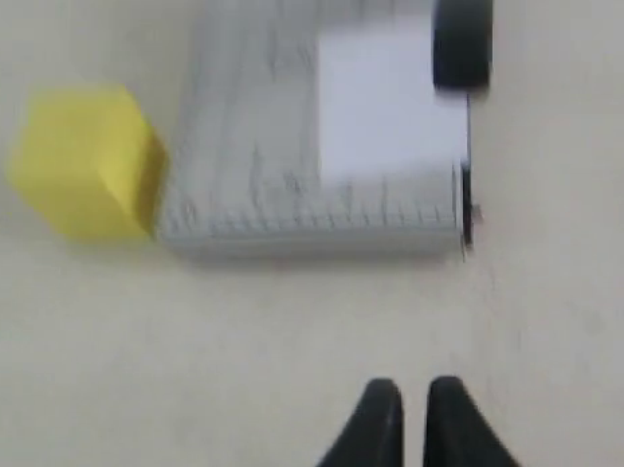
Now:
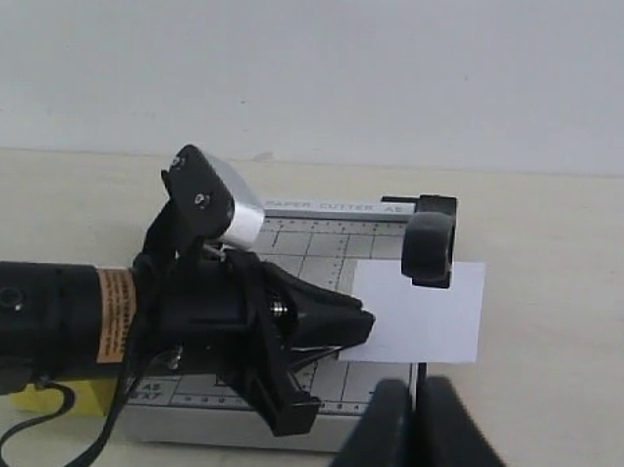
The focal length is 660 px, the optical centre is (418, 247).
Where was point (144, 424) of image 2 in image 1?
[191, 251]
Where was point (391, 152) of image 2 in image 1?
out of view
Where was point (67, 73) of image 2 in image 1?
out of view
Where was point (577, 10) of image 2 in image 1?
out of view
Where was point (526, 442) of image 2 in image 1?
[583, 233]
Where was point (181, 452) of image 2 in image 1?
[234, 272]
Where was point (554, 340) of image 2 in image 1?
[612, 115]
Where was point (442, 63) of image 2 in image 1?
out of view
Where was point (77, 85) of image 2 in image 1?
out of view
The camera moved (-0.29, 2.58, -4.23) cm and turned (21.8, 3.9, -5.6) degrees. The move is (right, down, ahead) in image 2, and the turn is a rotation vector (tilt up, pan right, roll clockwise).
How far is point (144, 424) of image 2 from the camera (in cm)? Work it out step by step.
Same point in image 1: (191, 251)
Lens distortion: small
Corrected for the turn = (191, 251) rotated by (-21.8, -3.9, 5.6) degrees = (108, 491)
Shift in y = 491 − 424 = 67 px
Pixels from centre = 491 − 247 = 244 px
Depth = (focal length × move down − pixels from centre × move ahead) / shift = (660 × 2.58 − 244 × (-4.23)) / 67 = (1702.8 − (-1032.12)) / 67 = 2734.92 / 67 = 40.8 cm
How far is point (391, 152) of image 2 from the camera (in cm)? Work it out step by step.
Same point in image 1: out of view, so can't triangulate
Estimated depth ≈ 69.2 cm
